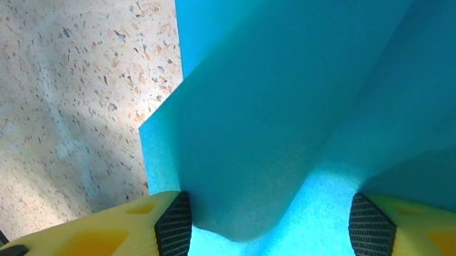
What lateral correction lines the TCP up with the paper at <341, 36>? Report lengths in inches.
Roughly 0.6 in right for the paper at <341, 36>.

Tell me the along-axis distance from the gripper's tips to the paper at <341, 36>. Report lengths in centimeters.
About 0.5 cm along the axis.

